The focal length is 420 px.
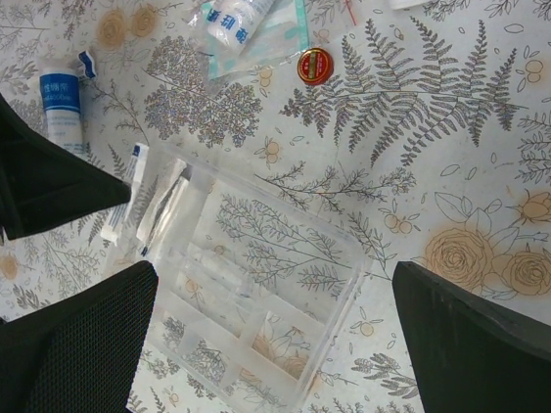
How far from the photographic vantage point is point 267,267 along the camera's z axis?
0.328 meters

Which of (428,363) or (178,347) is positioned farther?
(178,347)

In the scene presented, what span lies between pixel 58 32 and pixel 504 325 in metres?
0.493

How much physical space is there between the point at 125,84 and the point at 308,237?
23.0cm

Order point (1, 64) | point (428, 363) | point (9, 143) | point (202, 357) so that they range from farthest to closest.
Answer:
point (1, 64) → point (202, 357) → point (9, 143) → point (428, 363)

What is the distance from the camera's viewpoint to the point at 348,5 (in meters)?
0.303

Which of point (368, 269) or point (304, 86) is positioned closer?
point (368, 269)

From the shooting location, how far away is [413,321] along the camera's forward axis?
0.130 m

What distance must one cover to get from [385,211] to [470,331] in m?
0.202

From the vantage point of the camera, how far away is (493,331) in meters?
0.084

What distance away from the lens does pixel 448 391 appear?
103 mm

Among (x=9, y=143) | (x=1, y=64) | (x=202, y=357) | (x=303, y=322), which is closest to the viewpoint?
(x=9, y=143)

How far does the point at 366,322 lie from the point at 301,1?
24.0 centimetres

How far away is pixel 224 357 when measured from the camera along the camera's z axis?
0.344 m

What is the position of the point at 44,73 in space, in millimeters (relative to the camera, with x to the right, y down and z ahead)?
(-216, -124, 397)

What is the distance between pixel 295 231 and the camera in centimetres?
31.9

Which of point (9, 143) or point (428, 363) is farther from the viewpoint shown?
point (9, 143)

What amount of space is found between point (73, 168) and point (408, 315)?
248mm

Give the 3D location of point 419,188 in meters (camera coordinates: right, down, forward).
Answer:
(0.095, -0.012, 0.279)

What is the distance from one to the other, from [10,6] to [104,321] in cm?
51.8

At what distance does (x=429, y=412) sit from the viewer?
0.117 metres

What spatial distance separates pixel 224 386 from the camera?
0.344 meters

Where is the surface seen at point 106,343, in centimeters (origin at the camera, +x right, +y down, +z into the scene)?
(-4.3, 3.5, 10.7)
